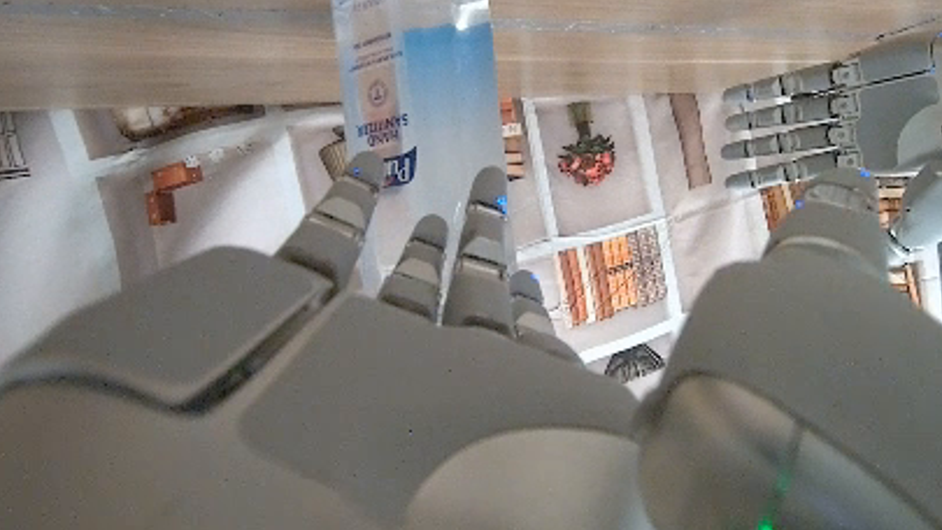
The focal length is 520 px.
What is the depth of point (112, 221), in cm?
54.4
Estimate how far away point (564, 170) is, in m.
0.744
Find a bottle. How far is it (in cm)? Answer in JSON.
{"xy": [410, 5], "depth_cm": 28.5}
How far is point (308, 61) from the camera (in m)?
0.459
